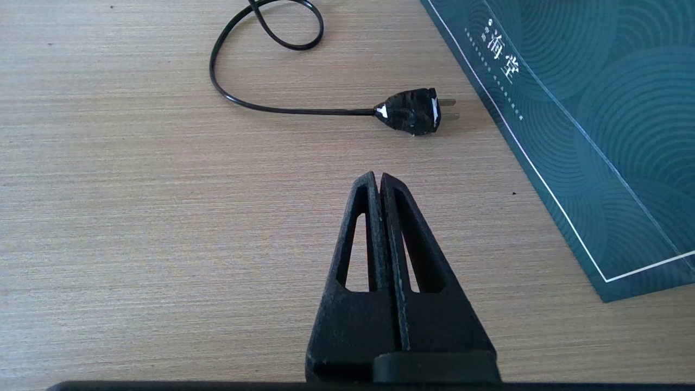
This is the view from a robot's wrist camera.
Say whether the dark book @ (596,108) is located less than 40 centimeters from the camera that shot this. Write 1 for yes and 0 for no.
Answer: 1
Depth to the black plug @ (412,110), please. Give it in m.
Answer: 0.255
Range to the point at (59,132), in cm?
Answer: 25.4
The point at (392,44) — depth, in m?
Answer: 0.306
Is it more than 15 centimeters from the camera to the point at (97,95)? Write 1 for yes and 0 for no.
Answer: 1
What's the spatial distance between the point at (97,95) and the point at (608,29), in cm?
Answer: 34.2
